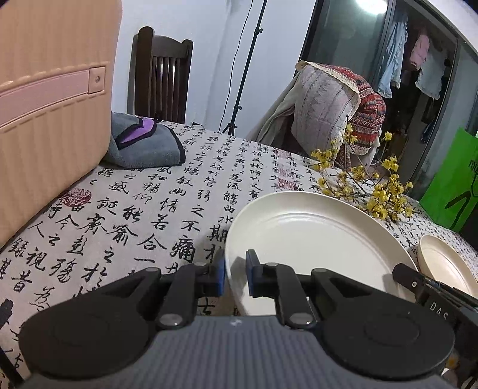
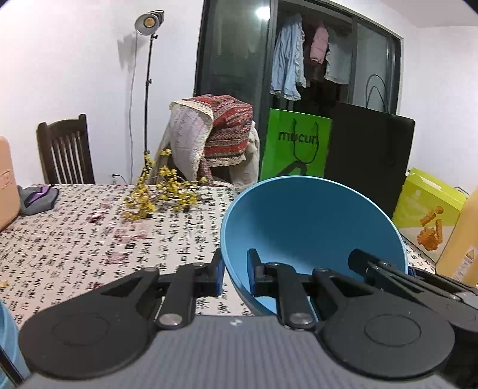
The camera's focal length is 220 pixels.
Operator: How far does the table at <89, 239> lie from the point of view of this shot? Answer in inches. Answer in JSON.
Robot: {"answer_in": 16.2}
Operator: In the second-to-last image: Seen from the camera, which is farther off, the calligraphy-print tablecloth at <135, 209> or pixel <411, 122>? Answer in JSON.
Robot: {"answer": "pixel <411, 122>"}
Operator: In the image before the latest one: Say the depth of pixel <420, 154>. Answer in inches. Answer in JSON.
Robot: {"answer_in": 104.2}
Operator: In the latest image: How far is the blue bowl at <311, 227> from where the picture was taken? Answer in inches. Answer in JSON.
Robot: {"answer_in": 8.9}
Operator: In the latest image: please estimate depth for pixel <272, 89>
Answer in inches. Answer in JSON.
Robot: {"answer_in": 99.7}
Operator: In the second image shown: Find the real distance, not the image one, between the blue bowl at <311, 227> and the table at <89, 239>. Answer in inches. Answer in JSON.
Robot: {"answer_in": 17.6}
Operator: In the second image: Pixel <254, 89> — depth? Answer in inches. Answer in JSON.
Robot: {"answer_in": 78.7}
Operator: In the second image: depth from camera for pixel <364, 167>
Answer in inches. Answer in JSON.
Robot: {"answer_in": 23.7}
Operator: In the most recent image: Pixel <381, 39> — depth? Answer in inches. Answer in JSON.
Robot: {"answer_in": 71.4}
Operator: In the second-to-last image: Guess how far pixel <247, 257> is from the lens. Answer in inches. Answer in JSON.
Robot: {"answer_in": 5.3}
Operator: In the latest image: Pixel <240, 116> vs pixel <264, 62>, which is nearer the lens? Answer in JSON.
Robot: {"answer": "pixel <240, 116>"}
